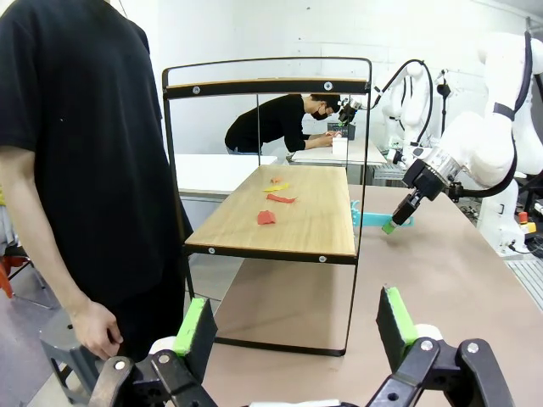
Tell me the distance from the camera to point (442, 185). -> 60.5 cm.
Find which of point (468, 68) and point (48, 164) lies farther from the camera. -> Point (468, 68).
Is the person located at (81, 136) nearer to the camera than point (131, 216), or the other way round? -> The person located at (81, 136).
How far is point (98, 42) from where the picture was taken? -> 39.3 cm.
What's the range from the camera to point (467, 287)? -> 49.6 cm.
Checking: how far is the person located at (81, 136) from point (48, 164)? -> 6.4 cm.
